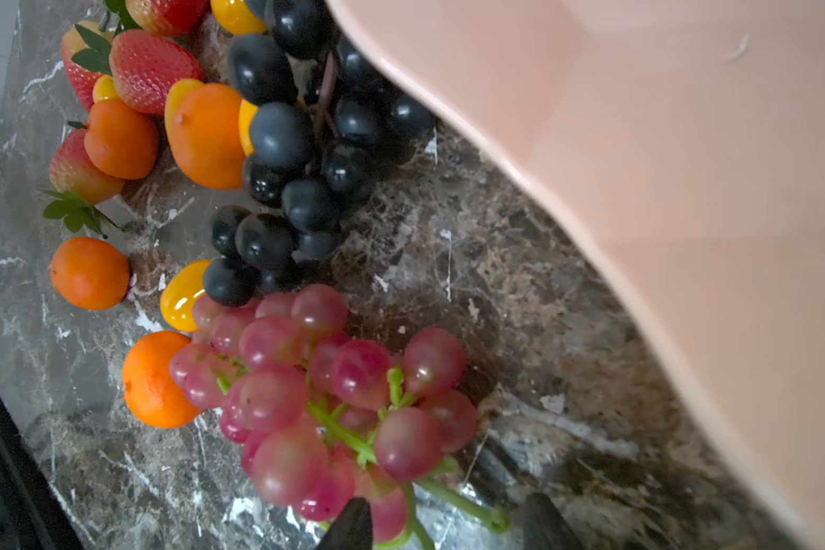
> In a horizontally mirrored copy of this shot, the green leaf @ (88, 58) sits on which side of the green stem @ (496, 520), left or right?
Right.
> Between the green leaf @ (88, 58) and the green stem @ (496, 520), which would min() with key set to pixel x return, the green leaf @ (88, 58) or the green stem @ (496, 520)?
The green leaf.
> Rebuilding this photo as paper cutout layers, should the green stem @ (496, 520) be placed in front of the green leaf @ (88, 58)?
Yes.
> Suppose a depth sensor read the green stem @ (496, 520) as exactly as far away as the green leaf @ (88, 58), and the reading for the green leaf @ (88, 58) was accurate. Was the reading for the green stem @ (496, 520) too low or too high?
Too high.
